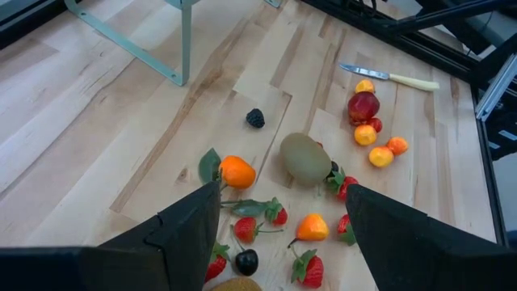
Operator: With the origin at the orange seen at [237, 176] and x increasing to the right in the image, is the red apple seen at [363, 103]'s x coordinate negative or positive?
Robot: positive
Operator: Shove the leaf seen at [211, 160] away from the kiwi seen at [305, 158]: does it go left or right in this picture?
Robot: left
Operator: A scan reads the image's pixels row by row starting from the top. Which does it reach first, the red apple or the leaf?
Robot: the red apple
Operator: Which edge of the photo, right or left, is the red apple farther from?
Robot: left
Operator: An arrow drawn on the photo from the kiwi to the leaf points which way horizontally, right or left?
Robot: left
